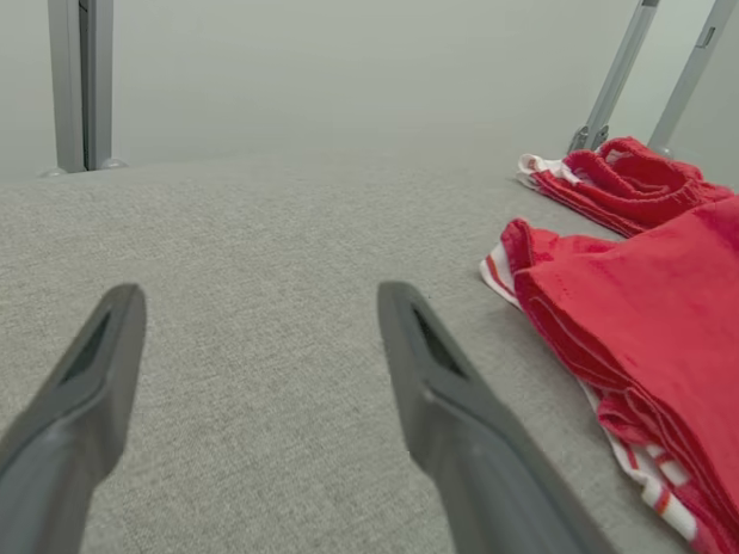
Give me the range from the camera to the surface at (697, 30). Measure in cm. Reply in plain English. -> The surface at (697, 30) sits 109.7 cm from the camera.
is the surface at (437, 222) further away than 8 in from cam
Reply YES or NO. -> YES
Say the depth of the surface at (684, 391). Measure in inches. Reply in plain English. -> In this image, the depth of the surface at (684, 391) is roughly 9.5 in.
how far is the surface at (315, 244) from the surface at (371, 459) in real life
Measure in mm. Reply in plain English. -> The surface at (315, 244) lies at a distance from the surface at (371, 459) of about 143 mm.
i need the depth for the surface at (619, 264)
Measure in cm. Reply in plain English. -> The surface at (619, 264) appears at a camera distance of 28.6 cm.
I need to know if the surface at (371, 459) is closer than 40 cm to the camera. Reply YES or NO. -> YES
